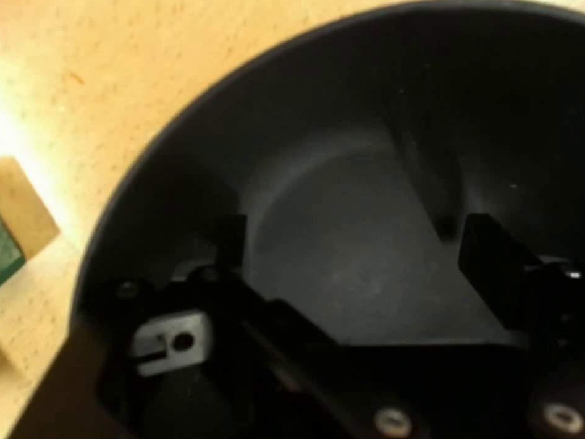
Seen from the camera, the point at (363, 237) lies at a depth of 16.7 cm.
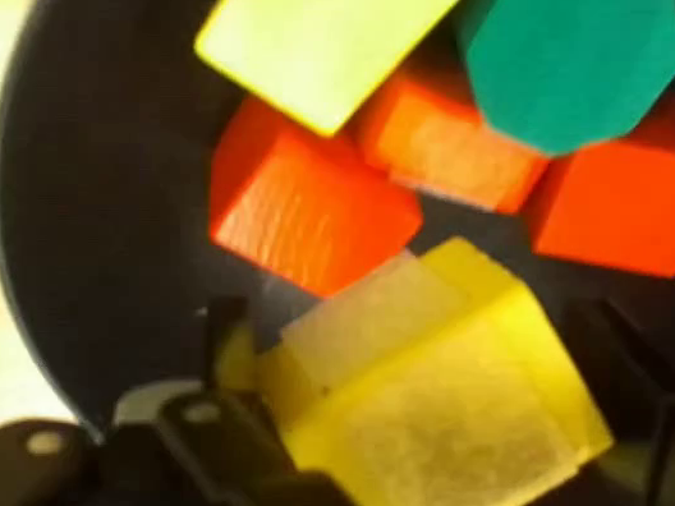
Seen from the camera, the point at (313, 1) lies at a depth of 16.5 cm.
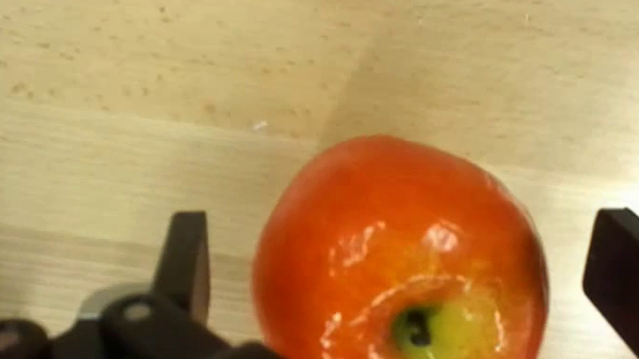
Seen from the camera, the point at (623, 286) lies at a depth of 14.8 cm.
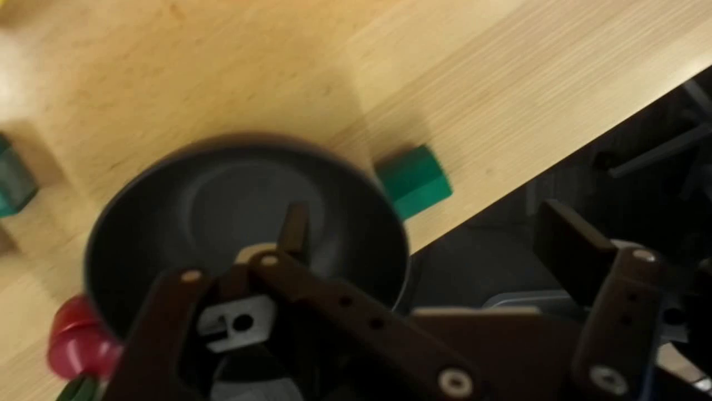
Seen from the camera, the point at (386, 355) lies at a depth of 7.3 cm.
